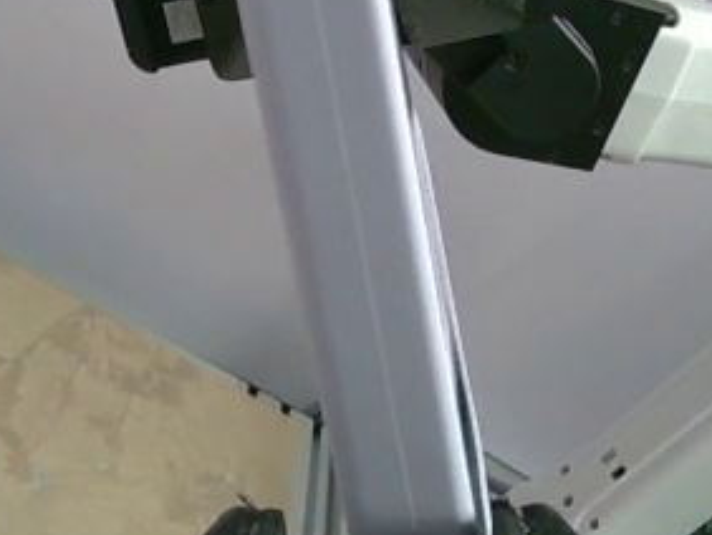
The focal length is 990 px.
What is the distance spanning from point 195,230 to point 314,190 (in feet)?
2.283

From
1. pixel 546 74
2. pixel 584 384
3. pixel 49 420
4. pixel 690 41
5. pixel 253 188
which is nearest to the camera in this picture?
pixel 546 74

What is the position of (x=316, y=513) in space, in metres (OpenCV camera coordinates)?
(-0.026, 0.167, 0.681)

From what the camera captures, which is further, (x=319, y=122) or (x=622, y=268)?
(x=622, y=268)

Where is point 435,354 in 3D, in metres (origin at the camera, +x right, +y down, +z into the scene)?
(0.007, 0.007, 0.084)

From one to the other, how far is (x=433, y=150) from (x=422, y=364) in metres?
0.664

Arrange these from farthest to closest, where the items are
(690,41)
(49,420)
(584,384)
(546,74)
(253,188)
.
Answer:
1. (584,384)
2. (253,188)
3. (49,420)
4. (690,41)
5. (546,74)

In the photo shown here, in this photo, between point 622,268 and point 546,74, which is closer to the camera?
point 546,74

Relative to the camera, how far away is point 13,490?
54.1 cm

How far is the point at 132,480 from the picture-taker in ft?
1.973

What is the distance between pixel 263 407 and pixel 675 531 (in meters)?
0.353

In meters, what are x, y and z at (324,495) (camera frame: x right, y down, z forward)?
(-0.022, 0.159, 0.701)

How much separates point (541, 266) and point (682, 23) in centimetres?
49.2

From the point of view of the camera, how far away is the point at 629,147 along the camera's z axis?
315 millimetres

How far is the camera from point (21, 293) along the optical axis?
0.678 metres

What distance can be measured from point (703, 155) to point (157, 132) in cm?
48.3

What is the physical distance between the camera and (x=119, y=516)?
1.879 feet

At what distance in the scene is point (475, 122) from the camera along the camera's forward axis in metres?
0.293

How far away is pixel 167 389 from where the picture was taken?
690 mm

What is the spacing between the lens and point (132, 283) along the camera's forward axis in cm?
78.5

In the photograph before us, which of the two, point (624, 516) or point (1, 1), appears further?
point (1, 1)

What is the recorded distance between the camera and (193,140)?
2.406 feet

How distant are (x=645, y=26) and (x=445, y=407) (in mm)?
234
